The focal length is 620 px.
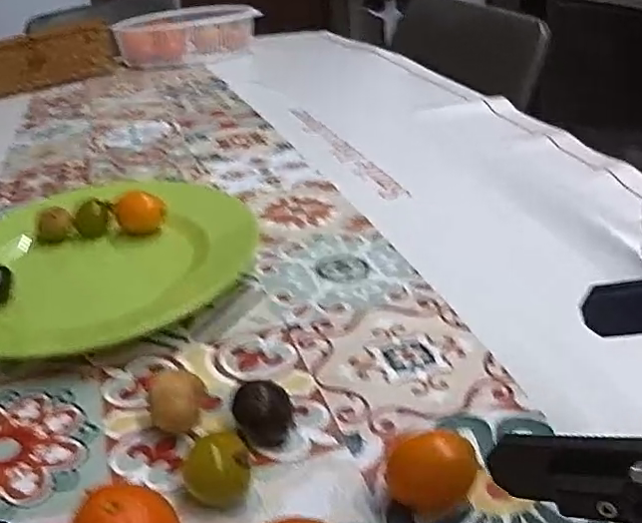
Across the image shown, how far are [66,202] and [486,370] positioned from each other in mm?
330

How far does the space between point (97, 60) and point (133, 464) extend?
913mm

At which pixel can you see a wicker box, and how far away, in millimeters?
(39, 60), 943 millimeters

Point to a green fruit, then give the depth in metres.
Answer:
(215, 469), 0.210 metres

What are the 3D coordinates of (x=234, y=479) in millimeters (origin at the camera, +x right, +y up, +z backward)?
(-31, -79, -211)

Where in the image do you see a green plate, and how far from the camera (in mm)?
(139,287), 355 mm

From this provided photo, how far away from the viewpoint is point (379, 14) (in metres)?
2.153

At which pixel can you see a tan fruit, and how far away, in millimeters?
[175,399], 242 millimeters

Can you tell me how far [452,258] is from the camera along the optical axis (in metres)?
0.389

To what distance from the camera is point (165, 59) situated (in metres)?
0.986

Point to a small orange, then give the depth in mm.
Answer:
(139, 210), 400 mm

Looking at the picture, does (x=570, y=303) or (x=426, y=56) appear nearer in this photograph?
(x=570, y=303)

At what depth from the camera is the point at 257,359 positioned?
0.299 meters

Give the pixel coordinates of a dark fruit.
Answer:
(263, 412)

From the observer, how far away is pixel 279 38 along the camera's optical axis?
3.923ft

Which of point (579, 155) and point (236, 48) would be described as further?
point (236, 48)

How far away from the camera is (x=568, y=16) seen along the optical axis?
1.985m

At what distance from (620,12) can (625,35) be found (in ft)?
0.314

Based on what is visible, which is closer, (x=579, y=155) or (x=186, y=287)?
(x=186, y=287)

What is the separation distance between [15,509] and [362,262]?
247 millimetres

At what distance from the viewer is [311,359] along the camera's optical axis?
0.300 metres

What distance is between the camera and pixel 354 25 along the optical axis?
2359 millimetres

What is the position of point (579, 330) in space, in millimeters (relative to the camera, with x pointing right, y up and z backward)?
(146, -34, -322)
